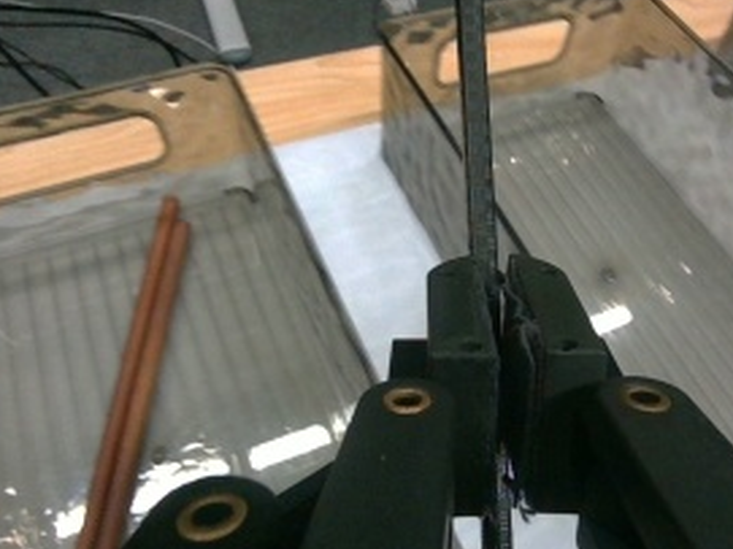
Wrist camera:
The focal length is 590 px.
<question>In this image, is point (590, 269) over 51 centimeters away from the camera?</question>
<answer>Nope</answer>
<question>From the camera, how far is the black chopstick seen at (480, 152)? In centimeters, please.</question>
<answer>10.3 centimeters</answer>
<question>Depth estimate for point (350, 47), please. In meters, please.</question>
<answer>1.397 meters</answer>
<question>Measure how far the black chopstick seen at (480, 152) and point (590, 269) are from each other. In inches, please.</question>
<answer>8.4 inches</answer>
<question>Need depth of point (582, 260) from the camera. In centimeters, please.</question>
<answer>29.4 centimeters</answer>
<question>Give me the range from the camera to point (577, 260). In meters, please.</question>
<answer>0.294 meters</answer>
